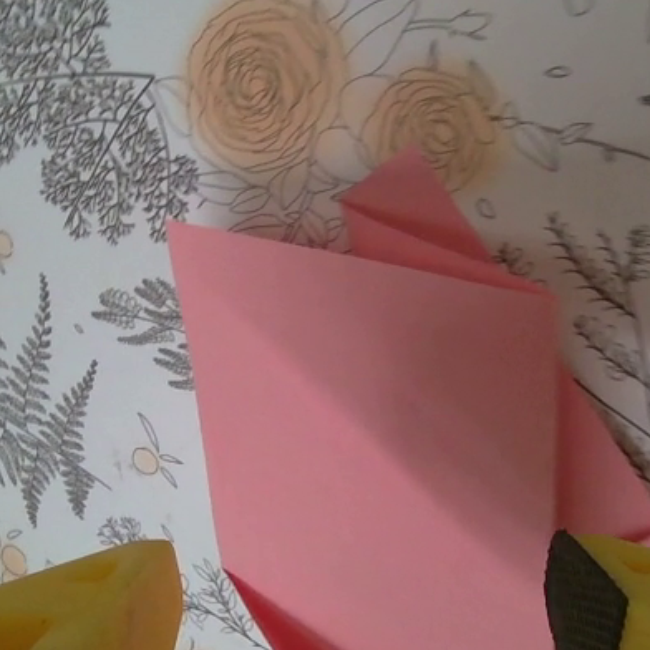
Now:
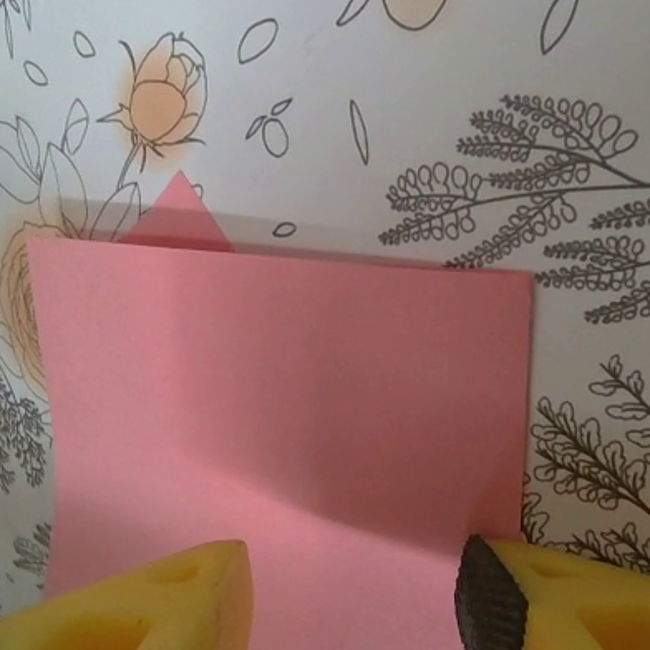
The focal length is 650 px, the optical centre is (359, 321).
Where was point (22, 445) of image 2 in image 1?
[158, 200]
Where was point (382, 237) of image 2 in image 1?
[640, 99]
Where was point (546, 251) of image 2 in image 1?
out of view
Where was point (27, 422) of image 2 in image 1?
[176, 179]
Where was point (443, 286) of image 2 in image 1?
out of view
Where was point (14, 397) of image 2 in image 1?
[167, 153]
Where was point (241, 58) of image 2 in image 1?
out of view
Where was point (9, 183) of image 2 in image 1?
out of view
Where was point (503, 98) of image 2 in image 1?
out of view
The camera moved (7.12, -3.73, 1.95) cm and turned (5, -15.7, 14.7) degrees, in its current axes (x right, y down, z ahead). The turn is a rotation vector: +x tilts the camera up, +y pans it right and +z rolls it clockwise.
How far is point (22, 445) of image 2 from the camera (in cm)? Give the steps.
Same point in image 1: (158, 200)
Lens distortion: small
Without the rotation = (158, 200) rotated by (-5, 15.7, -14.7) degrees = (326, 292)
Shift in x = 326 - 22 = 304 px
Pixels from centre = 326 - 359 = -33 px
Depth = (focal length · move right - pixels from centre · move ahead) / shift = (650 · 7.12 - (-33) · 1.95) / 304 = (4628 - (-64.35)) / 304 = 4692.35 / 304 = 15.4 cm
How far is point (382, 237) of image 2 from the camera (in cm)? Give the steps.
Same point in image 1: (640, 99)
Lens distortion: small
Without the rotation = (640, 99) rotated by (-5, 15.7, -14.7) degrees = (797, 34)
Shift in x = 797 - 382 = 415 px
Pixels from centre = 797 - 359 = 438 px
Depth = (focal length · move right - pixels from centre · move ahead) / shift = (650 · 7.12 - 438 · 1.95) / 415 = (4628 - 854.1) / 415 = 3773.9 / 415 = 9.1 cm
